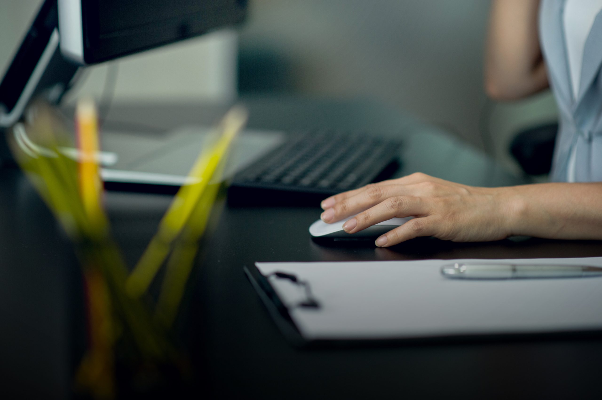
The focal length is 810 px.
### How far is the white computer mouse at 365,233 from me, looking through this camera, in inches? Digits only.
29

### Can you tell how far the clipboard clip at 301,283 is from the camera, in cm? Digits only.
61

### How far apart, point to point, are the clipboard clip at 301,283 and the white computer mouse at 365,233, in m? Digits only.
0.14

